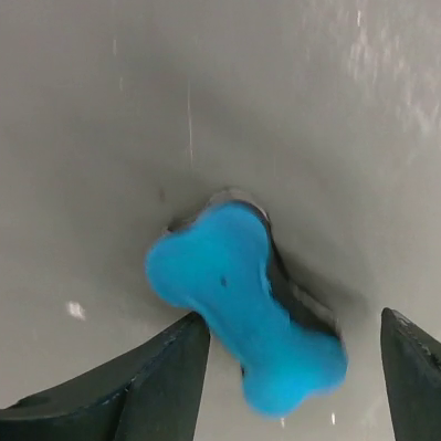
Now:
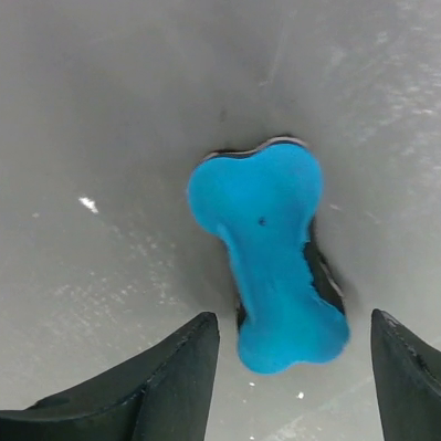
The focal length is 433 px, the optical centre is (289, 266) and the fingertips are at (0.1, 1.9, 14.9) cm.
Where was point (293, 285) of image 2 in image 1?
[275, 329]
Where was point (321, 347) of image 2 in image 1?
[324, 376]
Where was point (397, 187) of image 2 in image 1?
[349, 201]
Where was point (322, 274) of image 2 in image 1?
[301, 308]
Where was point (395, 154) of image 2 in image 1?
[334, 173]
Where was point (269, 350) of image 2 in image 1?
[276, 394]
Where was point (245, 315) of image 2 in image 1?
[243, 369]
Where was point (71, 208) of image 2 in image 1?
[60, 317]
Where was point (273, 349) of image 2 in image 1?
[279, 392]
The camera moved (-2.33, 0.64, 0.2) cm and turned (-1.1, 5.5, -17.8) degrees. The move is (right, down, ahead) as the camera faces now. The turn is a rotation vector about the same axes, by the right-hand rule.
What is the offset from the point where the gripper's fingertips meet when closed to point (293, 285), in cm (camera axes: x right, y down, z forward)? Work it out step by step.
Same point in image 1: (275, 329)
Lens distortion: small
With the camera's turn undone = (275, 329) rotated by (1.1, -5.5, 17.8) degrees = (216, 307)
Shift in x = 216 - 293 = -77 px
Pixels from centre = 216 - 289 = -73 px
Depth = (focal length * move right - pixels from centre * move ahead) / shift = (433 * (-2.33) - (-73) * 0.2) / (-77) = (-1008.89 - (-14.6)) / (-77) = -994.29 / (-77) = 12.9 cm
Right of the camera = (x - centre x) * depth / focal length = (293 - 289) * 12.9 / 433 = 0.1 cm
Down from the camera = (y - centre y) * depth / focal length = (285 - 266) * 12.9 / 433 = 0.6 cm
From the fingertips = (right, down, depth) - fingertips = (0.1, 0.6, 12.9) - (0.1, 1.9, 14.9) = (0.0, -1.3, -2.0) cm
Would the fingertips close on that exact spot? no
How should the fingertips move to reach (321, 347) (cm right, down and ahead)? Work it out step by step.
Same point in image 1: (324, 376)
Lens distortion: small
With the camera's turn undone = (324, 376) rotated by (1.1, -5.5, 17.8) degrees = (249, 366)
Shift in x = 249 - 321 = -72 px
Pixels from centre = 249 - 289 = -40 px
Depth = (focal length * move right - pixels from centre * move ahead) / shift = (433 * (-2.33) - (-40) * 0.2) / (-72) = (-1008.89 - (-8)) / (-72) = -1000.89 / (-72) = 13.9 cm
Right of the camera = (x - centre x) * depth / focal length = (321 - 289) * 13.9 / 433 = 1.0 cm
Down from the camera = (y - centre y) * depth / focal length = (347 - 266) * 13.9 / 433 = 2.6 cm
From the fingertips = (right, down, depth) - fingertips = (1.0, 2.6, 13.9) - (0.1, 1.9, 14.9) = (0.9, 0.7, -1.0) cm
Would the fingertips close on that exact spot? yes
